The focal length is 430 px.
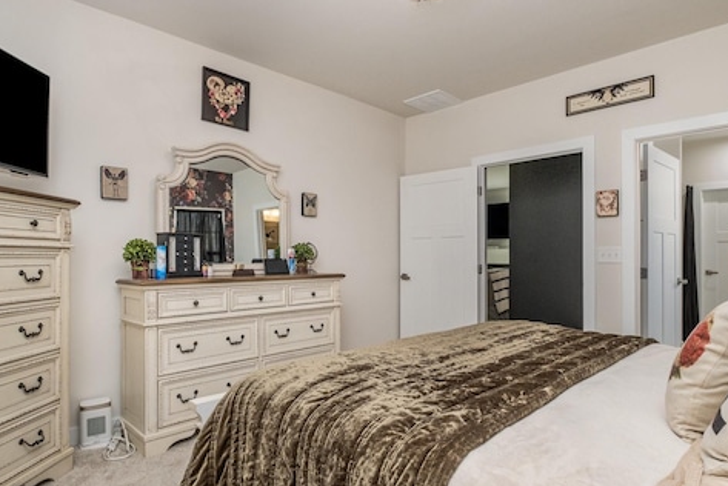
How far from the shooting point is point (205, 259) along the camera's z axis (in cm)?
293

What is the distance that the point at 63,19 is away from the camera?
97.7 inches

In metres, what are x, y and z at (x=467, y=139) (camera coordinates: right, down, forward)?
(0.99, -1.00, 4.23)

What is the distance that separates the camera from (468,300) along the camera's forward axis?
3953 mm

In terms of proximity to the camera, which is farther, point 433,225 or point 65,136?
point 433,225

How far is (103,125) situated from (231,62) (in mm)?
1089

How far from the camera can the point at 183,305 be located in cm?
248

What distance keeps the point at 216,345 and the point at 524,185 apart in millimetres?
3415

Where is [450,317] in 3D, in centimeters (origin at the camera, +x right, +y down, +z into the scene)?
(80, 70, 406)

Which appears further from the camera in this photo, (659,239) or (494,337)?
(659,239)

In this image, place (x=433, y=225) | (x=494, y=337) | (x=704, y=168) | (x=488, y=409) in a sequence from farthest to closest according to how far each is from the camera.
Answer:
(x=704, y=168)
(x=433, y=225)
(x=494, y=337)
(x=488, y=409)

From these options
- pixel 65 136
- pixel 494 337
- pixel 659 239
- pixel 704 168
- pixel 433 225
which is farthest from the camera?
pixel 704 168

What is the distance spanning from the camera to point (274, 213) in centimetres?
342

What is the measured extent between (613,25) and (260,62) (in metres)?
2.47

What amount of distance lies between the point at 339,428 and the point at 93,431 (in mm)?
2128

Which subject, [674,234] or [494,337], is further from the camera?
[674,234]

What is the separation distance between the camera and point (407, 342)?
1927mm

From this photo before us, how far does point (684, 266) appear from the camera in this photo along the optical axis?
4.93 meters

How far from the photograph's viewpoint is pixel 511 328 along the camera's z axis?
226cm

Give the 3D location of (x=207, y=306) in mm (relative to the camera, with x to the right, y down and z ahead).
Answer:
(-962, 392, 2579)

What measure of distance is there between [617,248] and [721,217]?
9.71 feet

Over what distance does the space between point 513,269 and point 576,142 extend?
1.54 metres

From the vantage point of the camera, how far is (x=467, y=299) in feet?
13.0
